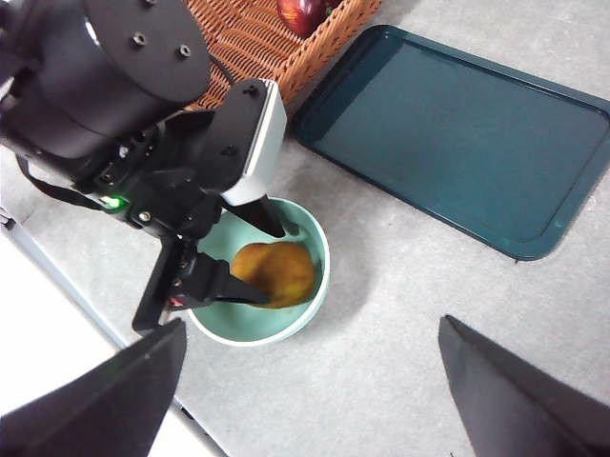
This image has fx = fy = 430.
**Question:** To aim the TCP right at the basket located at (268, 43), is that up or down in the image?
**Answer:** up

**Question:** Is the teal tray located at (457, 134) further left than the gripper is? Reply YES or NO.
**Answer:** NO

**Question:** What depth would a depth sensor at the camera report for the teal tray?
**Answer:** 392 millimeters

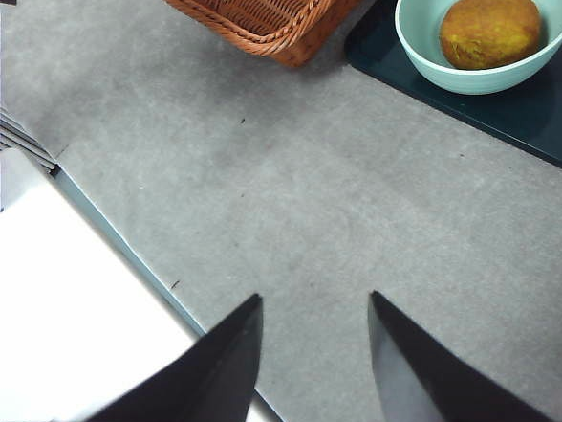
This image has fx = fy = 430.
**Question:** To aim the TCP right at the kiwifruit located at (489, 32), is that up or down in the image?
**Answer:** up

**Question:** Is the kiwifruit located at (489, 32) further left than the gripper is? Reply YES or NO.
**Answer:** NO

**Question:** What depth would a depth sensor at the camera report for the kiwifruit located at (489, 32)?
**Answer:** 302 millimeters

